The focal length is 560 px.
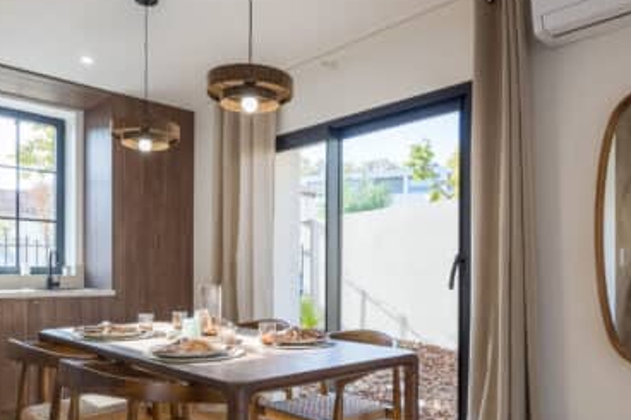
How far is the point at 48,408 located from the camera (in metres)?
2.32

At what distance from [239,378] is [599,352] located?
167cm

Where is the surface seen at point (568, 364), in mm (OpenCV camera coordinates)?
(1171, 722, 2504)

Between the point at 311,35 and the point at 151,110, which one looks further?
the point at 151,110

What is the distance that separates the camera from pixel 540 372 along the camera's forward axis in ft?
8.42

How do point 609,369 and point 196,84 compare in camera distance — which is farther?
point 196,84

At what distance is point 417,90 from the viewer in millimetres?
3278

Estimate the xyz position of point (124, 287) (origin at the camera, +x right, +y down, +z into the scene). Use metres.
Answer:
(-1.52, 0.64, 4.41)

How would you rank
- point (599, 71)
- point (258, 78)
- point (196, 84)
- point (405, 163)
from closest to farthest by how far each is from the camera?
point (258, 78), point (599, 71), point (405, 163), point (196, 84)

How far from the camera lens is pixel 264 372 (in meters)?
1.78

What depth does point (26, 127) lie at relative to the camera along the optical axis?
4694 millimetres

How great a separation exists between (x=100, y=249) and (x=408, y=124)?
2.67 meters

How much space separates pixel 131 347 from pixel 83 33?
2.13 metres

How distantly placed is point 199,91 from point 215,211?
38.9 inches

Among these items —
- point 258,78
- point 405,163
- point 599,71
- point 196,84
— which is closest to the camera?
point 258,78

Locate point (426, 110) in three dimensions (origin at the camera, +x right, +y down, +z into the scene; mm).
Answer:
(641, -552, 3309)

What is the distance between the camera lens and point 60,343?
8.25 ft

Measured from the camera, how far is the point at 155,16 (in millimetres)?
3304

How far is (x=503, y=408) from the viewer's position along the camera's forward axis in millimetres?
2487

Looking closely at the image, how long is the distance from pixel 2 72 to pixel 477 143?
10.8 feet

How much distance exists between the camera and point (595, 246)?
2446 mm

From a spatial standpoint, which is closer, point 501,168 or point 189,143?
point 501,168

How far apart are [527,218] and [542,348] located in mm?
625
